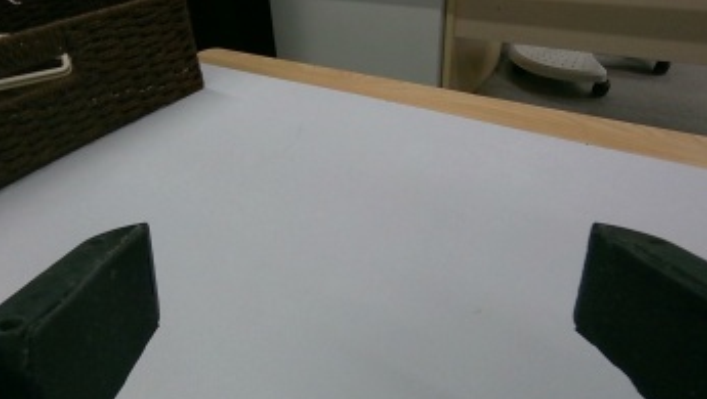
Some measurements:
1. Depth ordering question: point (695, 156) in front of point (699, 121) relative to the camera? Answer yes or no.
Yes.
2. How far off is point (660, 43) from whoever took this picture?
Around 1222 millimeters.
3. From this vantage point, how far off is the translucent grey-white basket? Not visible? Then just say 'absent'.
absent
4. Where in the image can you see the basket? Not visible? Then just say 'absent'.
(15, 119)
